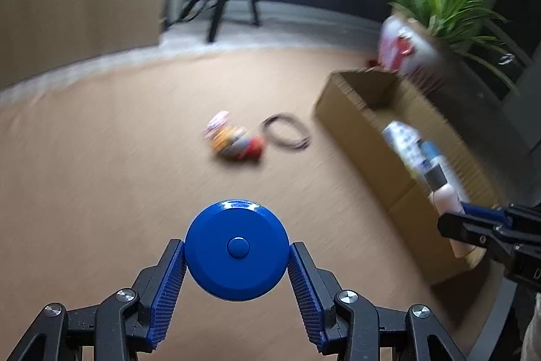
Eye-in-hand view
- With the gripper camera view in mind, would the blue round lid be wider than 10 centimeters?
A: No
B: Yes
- A
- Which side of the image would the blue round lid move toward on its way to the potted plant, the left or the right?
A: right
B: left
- A
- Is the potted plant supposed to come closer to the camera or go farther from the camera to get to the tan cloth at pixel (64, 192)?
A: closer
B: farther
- A
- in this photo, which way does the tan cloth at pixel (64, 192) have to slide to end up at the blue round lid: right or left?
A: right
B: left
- A
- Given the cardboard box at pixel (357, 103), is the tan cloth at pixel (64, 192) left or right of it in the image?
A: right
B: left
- B
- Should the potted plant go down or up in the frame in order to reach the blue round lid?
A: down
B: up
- A
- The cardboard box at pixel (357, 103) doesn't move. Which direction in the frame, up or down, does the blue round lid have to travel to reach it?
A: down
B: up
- B
